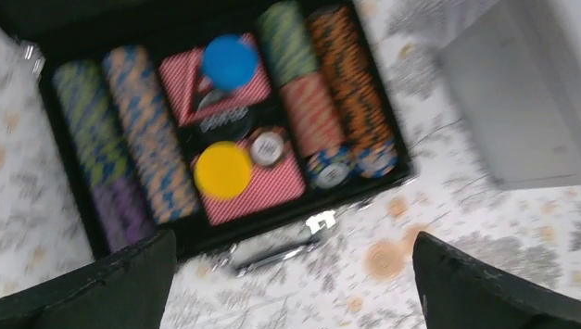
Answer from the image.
How far does the camera sit from the point at (374, 0)? No need to be exact. Tell me briefly.
Answer: It's 42 cm away.
From this vantage point, how far off is the point at (409, 311)? No need to be exact. Tell me briefly.
Answer: It's 39 cm away.
The point at (346, 47) — depth? No need to be exact. Tell me briefly.
Answer: Its depth is about 37 cm.
depth of the point at (308, 259)
No need to be exact. Tell me briefly.
Answer: It's roughly 39 cm from the lens.
Depth ordering question: the point at (79, 5) in front of the point at (465, 141) relative to the camera? Yes or no?
Answer: Yes.
How far is the point at (529, 43) away from the point at (409, 311)? No need to be exact. Tell me briefly.
Answer: Straight line: 26 cm.
